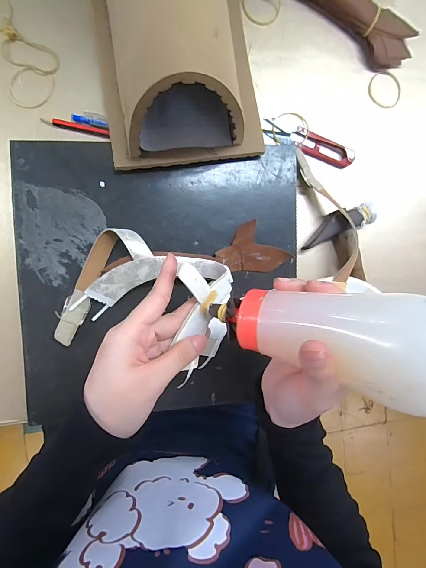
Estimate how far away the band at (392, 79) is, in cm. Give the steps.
Edges: (386, 70), (386, 109)
True size ≈ 5.1 cm
Apparent size = 109 − 70 = 39 px
Focal length ≈ 300 px
Depth = focal length × true size / apparent size = 300 × 5.1 / 39 = 39.2 cm
